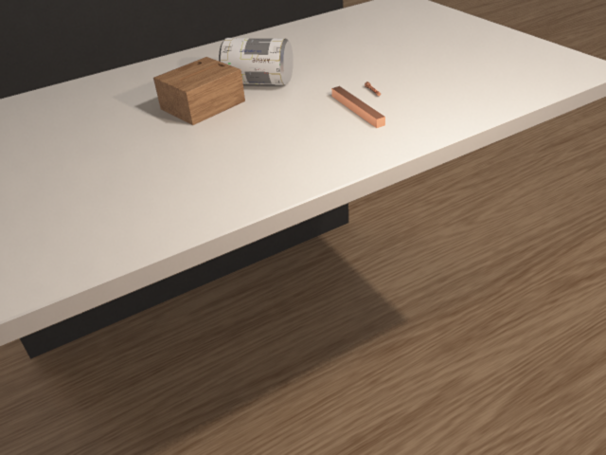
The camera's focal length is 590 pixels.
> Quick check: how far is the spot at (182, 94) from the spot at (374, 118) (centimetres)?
28.8
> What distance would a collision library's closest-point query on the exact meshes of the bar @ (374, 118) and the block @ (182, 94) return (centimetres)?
14.0
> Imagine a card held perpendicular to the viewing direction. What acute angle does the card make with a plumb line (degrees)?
37
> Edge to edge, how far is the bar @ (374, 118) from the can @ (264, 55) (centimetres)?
8.2
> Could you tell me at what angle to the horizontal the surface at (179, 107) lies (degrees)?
90
